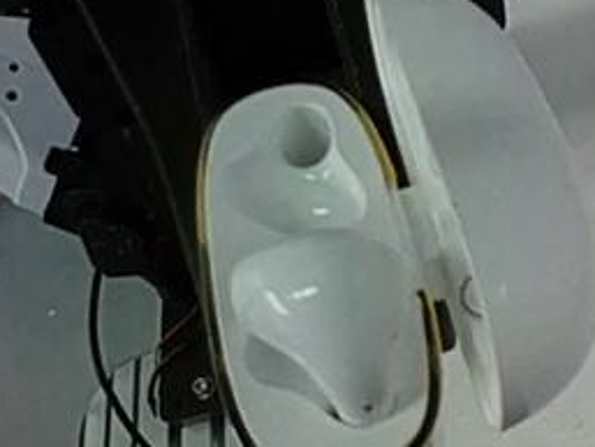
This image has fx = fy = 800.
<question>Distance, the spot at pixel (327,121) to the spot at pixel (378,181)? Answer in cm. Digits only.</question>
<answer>1.3</answer>
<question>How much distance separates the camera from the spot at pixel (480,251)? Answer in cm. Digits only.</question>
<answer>6.9</answer>
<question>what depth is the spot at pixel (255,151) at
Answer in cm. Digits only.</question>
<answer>9.6</answer>
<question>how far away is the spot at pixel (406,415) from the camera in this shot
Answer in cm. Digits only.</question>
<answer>6.9</answer>
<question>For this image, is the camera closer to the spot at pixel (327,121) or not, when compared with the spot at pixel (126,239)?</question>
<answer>yes</answer>
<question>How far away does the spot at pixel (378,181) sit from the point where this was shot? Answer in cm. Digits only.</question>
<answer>8.5</answer>
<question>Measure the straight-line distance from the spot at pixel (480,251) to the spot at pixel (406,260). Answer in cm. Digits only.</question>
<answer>0.9</answer>
